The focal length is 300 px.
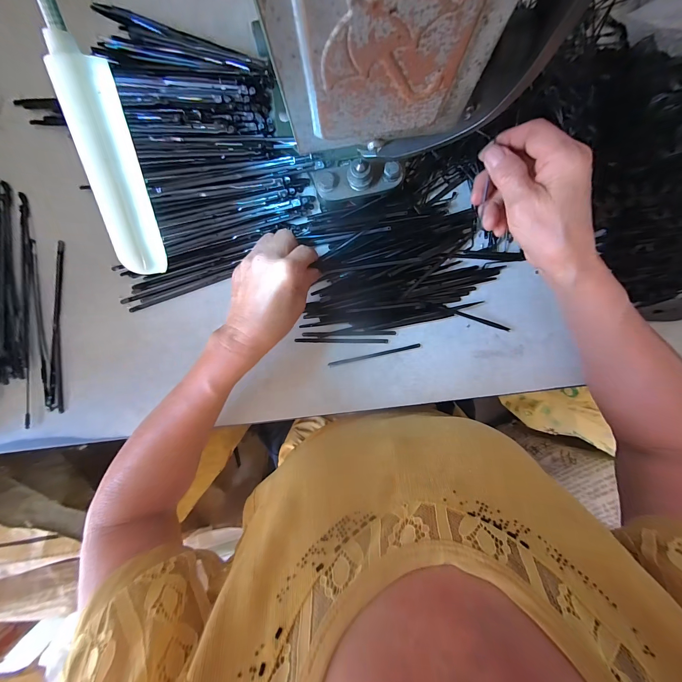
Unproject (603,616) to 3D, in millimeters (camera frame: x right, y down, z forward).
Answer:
(137, 144, 159)

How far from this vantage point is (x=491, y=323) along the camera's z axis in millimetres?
322

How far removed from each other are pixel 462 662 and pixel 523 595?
47mm

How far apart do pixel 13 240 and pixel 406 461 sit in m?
0.467

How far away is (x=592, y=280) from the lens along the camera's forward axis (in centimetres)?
22.7

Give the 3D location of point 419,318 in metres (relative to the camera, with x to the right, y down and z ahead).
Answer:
(0.082, -0.023, 0.318)

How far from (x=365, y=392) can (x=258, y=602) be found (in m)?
0.197

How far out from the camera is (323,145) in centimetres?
17.3

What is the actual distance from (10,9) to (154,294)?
0.338 metres

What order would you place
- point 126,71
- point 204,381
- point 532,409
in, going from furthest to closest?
point 532,409, point 126,71, point 204,381

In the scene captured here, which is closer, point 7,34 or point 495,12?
point 495,12

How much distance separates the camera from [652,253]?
29.7 cm

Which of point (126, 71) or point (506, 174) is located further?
point (126, 71)

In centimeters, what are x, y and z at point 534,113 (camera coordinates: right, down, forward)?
(18.1, -21.4, 28.5)

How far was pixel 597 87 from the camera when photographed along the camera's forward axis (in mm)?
280

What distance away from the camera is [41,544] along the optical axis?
0.456 meters

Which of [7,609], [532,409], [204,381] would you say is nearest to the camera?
[204,381]

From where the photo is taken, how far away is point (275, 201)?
311mm

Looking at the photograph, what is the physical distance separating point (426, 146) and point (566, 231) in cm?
11.6

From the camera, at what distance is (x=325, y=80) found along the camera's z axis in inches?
4.83

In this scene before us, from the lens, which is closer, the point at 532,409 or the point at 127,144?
the point at 127,144

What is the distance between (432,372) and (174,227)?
310 mm

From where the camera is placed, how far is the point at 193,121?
295mm
